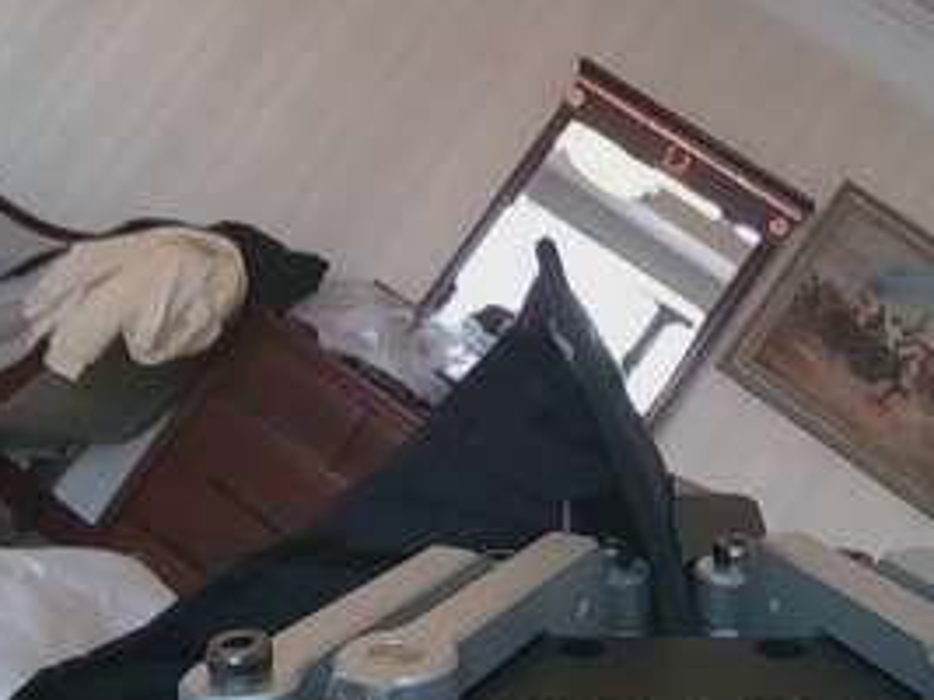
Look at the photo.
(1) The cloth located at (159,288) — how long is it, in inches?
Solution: 19.2 in.
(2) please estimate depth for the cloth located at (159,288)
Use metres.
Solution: 3.057 m.
